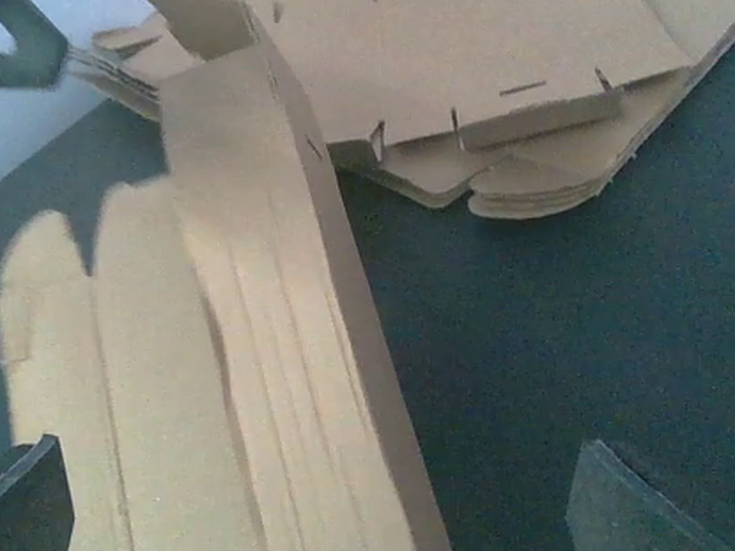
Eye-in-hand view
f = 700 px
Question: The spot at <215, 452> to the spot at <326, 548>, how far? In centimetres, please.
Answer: Between the spot at <215, 452> and the spot at <326, 548>, the distance is 11.3 centimetres.

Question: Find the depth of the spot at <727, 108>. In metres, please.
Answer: Seen from the camera, the spot at <727, 108> lies at a depth of 0.424 metres.

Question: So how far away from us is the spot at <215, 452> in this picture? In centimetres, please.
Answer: The spot at <215, 452> sits 31.5 centimetres from the camera.

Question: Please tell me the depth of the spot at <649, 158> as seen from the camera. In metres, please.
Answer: The spot at <649, 158> is at a depth of 0.415 metres.

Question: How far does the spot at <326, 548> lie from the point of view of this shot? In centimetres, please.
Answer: The z-distance from the camera to the spot at <326, 548> is 21.7 centimetres.

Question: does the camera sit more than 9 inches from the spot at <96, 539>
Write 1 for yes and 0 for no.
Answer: 1

